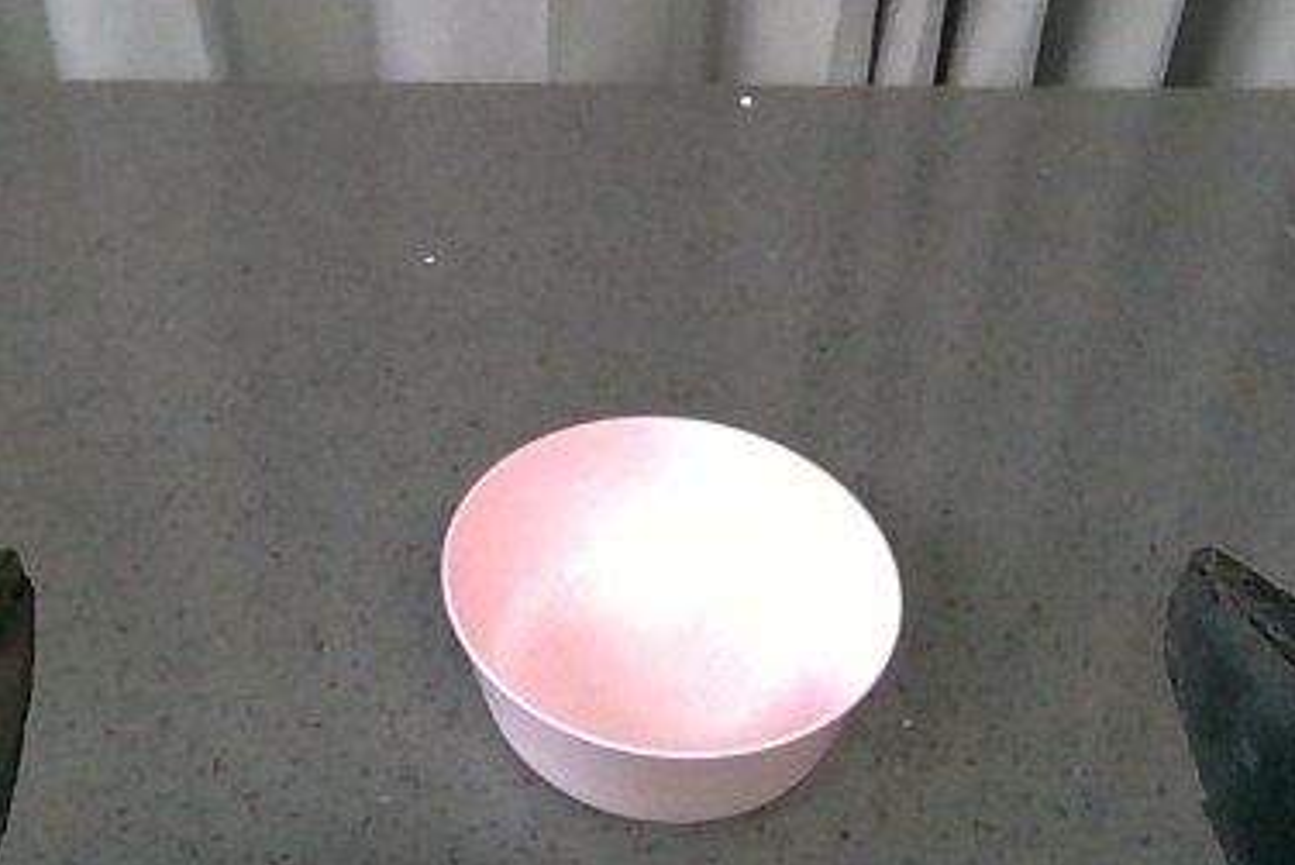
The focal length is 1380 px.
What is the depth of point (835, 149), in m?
0.668
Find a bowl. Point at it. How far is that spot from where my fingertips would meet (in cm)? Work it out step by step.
Where the fingertips would meet: pixel (594, 590), depth ~ 10.0 cm
Bowl: pixel (673, 594), depth ~ 41.4 cm
Forward = object depth - fingertip depth = 41.4 - 10.0 = 31.4 cm
Right of the fingertips ~ 4.8 cm
Down from the fingertips ~ 7.2 cm
Distance = sqrt(forward**2 + right**2 + down**2) = sqrt(31.4**2 + 4.8**2 + 7.2**2) = 32.6 cm
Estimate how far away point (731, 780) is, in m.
0.335
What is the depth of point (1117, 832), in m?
0.348
